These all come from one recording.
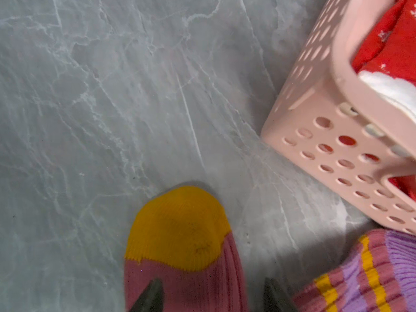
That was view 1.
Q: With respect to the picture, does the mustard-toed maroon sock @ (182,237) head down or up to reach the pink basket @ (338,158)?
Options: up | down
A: up
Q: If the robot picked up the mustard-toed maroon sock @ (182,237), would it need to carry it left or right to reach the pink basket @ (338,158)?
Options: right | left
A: right
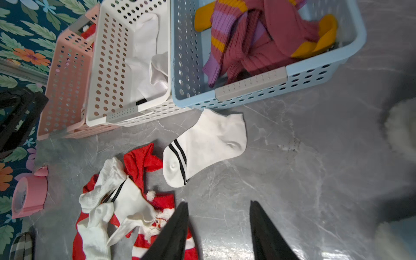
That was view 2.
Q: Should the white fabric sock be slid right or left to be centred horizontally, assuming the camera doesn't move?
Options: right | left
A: right
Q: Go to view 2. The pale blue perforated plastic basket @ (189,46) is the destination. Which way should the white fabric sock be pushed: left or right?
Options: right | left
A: right
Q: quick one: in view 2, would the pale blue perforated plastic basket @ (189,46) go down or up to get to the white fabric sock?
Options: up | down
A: down
